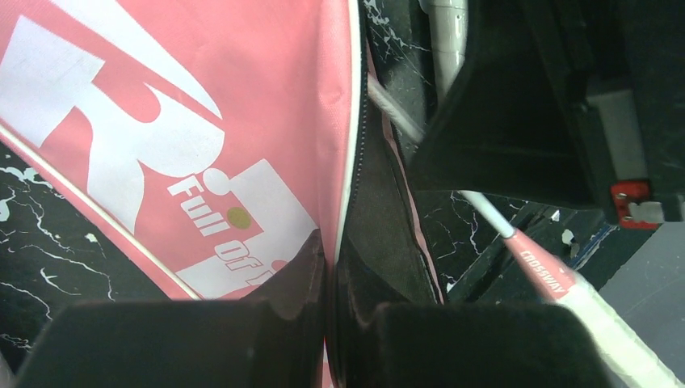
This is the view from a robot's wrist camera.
Prompt: How far is the spot at [127, 147] to the spot at [23, 106] (cm)?
Response: 5

Prompt: How much distance separates the camera from the spot at [127, 147] (cm)?
Response: 19

Prompt: What's the camera's distance to the spot at [229, 111] (cm)?
Response: 19

Prompt: From where this photo was taken, how far away is the spot at [493, 69] (cm)?
Response: 10

Prompt: Work out which of the spot at [23, 106] and the spot at [430, 97] is closer to the camera.
Response: spot at [23, 106]

Prompt: How far from the spot at [493, 69] is the spot at [245, 223] (cm)?
Response: 16

Prompt: Tell me how far it is between the spot at [430, 97] and the spot at [666, 356]. Use cm.
Response: 48

Prompt: Which would the camera see as farther away: the spot at [245, 223] or the spot at [666, 356]?
Response: spot at [666, 356]

